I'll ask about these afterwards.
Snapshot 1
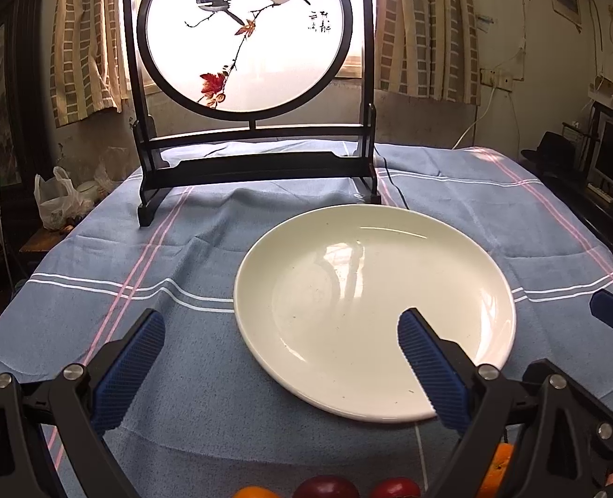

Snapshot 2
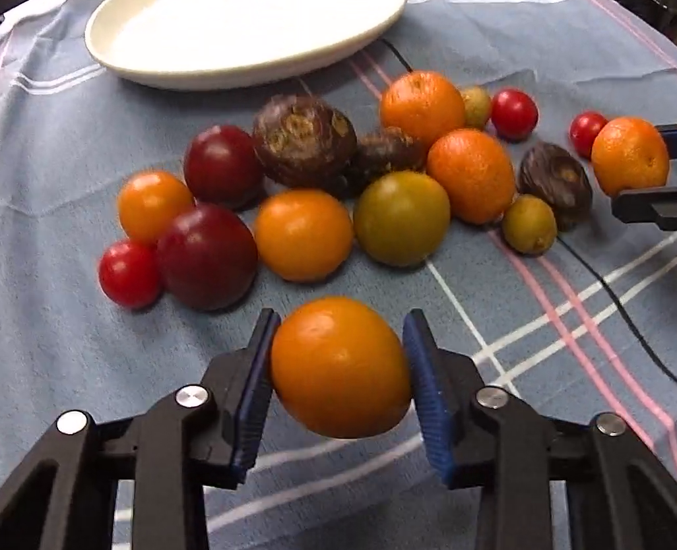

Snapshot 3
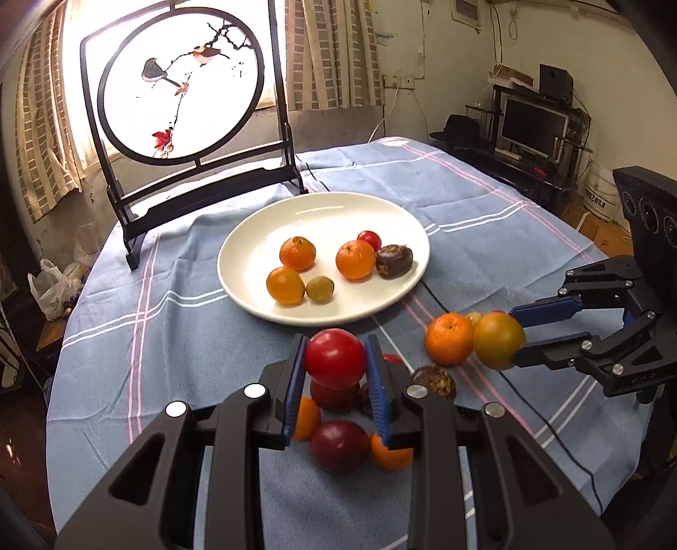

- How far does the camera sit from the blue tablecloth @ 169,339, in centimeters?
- Around 22.7 cm.
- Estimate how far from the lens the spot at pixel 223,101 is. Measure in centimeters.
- Roughly 34.0 cm.
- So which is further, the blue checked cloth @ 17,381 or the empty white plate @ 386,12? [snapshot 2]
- The empty white plate, it's more distant.
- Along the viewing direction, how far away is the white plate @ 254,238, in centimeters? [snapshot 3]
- It's about 35.2 cm away.
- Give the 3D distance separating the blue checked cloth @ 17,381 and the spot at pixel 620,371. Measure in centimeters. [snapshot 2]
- Close to 26.7 cm.
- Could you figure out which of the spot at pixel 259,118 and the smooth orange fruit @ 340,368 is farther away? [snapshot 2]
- My answer is the spot at pixel 259,118.
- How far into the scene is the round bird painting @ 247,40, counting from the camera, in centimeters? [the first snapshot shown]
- I'd estimate 30.6 cm.
